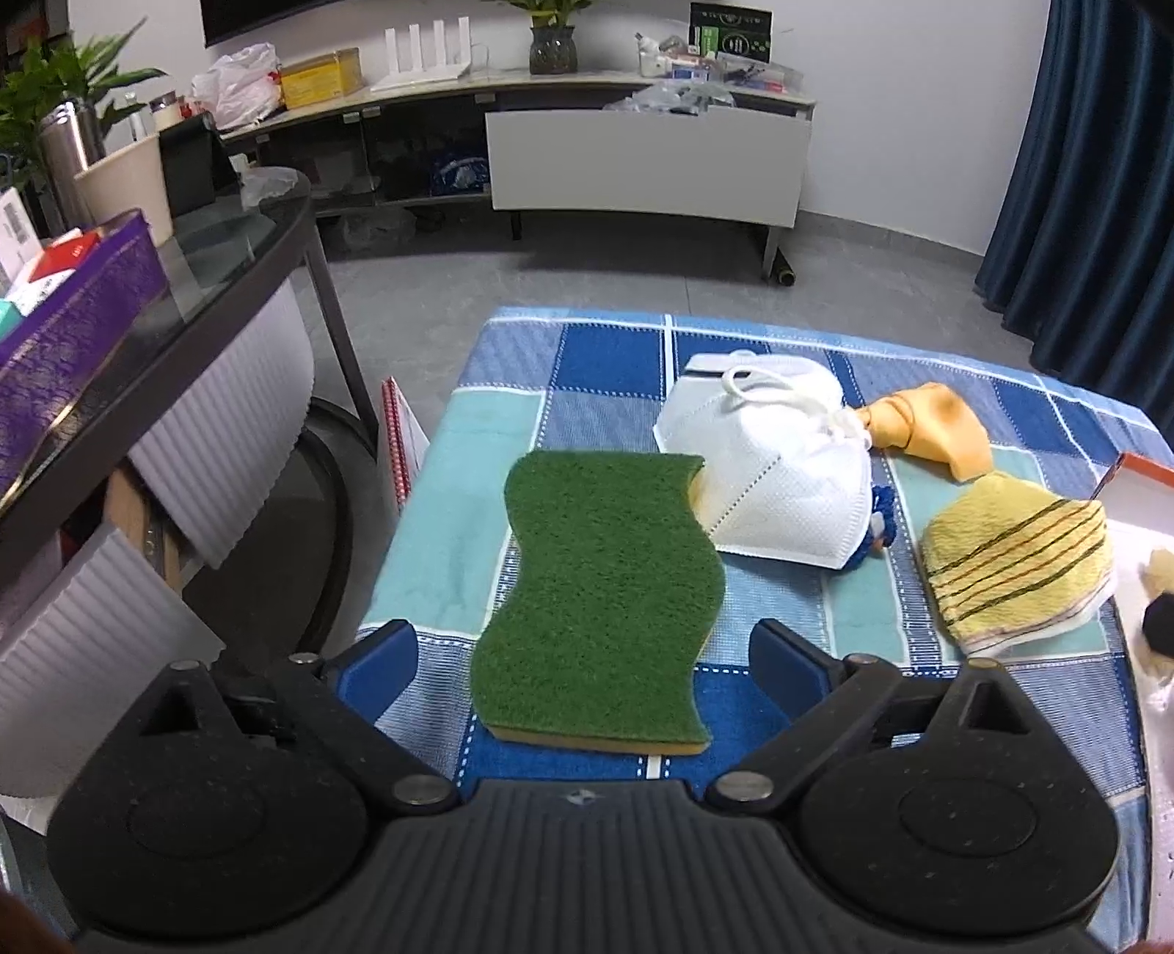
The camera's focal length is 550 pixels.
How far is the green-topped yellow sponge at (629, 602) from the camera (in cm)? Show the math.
Actual size ≈ 6.2 cm
Edges: (508, 590), (719, 611)
Size in the image = √((719 - 508)² + (611 - 590)²) = 212 px
Distance = focal length × actual size / size in the image = 550 × 6.2 / 212 = 16.1 cm
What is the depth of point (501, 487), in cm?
22.2
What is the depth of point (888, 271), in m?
1.203
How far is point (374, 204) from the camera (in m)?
1.049
